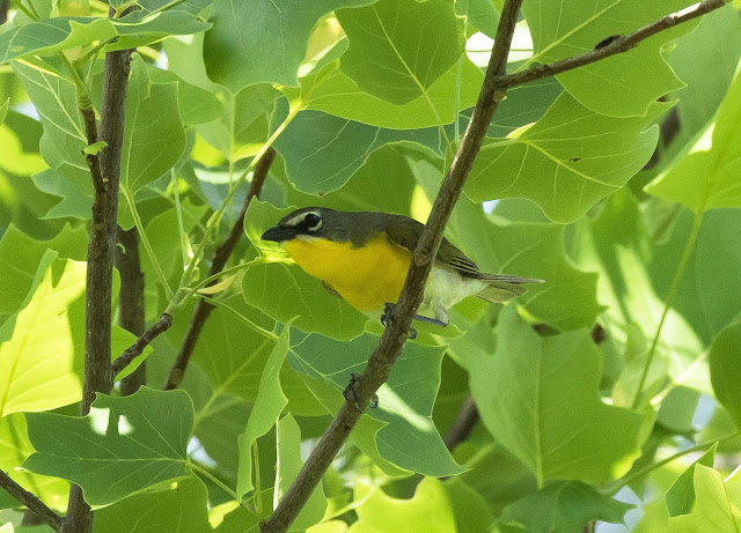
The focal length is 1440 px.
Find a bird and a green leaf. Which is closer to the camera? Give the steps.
Bird: at (384, 263), depth ~ 91.2 cm
Green leaf: at (565, 158), depth ~ 72.6 cm
Depths: 72.6 < 91.2
Closer: green leaf
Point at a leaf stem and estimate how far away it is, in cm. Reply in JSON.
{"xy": [669, 304], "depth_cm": 85.4}
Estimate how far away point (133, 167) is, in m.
0.765
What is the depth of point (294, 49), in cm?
62.8
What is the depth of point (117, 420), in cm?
71.7
